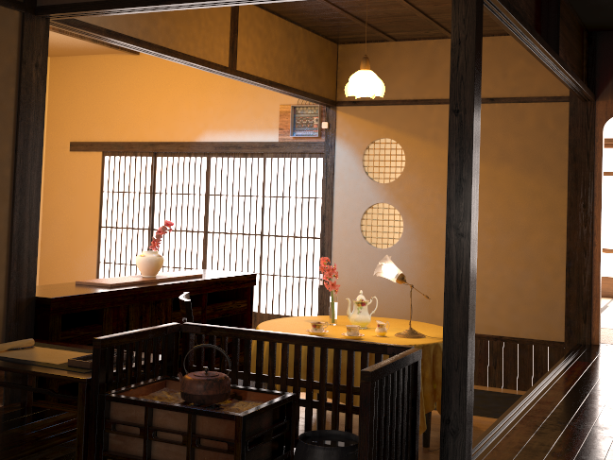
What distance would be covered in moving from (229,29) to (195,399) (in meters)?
3.52

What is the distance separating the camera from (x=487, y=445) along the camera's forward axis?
3.92 m

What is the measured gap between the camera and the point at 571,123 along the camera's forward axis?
6901 mm

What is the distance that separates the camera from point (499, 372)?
7212 mm

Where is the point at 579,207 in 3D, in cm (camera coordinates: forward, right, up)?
(689, 227, 19)

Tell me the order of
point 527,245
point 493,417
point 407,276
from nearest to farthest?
point 493,417 < point 527,245 < point 407,276

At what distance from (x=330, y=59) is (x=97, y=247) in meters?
3.34

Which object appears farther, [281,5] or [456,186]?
[281,5]

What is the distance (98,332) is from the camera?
4834 mm

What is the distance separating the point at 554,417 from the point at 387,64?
13.5 ft

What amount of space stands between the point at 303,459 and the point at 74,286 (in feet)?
7.86

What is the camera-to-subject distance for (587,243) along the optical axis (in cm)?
687

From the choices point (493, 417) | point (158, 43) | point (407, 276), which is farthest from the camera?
point (407, 276)

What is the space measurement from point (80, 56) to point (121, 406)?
665 centimetres

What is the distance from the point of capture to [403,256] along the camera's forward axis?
7.58 meters

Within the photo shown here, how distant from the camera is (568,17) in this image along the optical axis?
19.8 feet

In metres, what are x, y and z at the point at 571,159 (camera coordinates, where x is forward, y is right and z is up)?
(6.91, 2.22, 0.59)

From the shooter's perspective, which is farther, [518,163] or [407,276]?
[407,276]

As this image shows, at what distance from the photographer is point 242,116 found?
27.2 ft

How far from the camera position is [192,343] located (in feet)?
12.8

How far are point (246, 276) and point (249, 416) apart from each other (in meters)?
3.20

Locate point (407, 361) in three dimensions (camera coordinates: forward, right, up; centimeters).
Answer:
(324, 39, -50)

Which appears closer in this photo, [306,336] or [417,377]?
[417,377]
